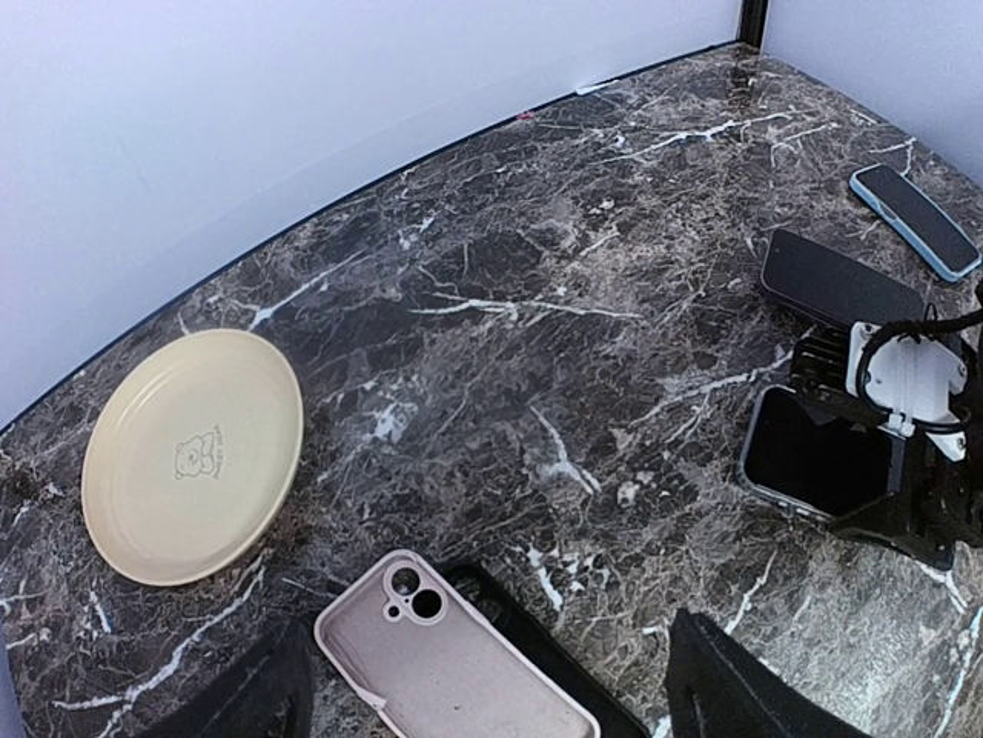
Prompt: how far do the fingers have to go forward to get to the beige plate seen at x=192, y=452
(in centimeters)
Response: ~22.9 centimeters

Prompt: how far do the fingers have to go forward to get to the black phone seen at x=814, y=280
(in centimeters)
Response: ~27.8 centimeters

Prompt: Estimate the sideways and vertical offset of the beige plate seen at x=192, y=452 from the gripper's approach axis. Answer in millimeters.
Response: Left: 215 millimeters, then down: 109 millimeters

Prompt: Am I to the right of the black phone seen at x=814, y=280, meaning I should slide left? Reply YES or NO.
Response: NO

